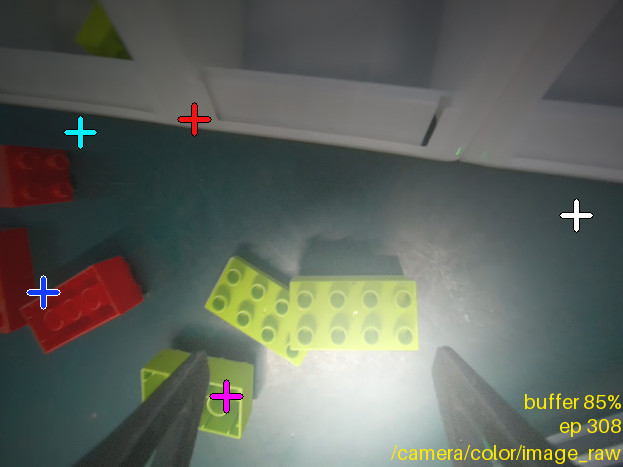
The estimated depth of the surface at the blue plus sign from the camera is 0.19 m.
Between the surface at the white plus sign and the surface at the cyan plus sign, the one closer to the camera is the surface at the white plus sign.
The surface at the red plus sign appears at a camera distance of 0.12 m.
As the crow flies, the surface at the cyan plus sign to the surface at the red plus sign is 0.11 m.
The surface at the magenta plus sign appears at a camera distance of 0.16 m.
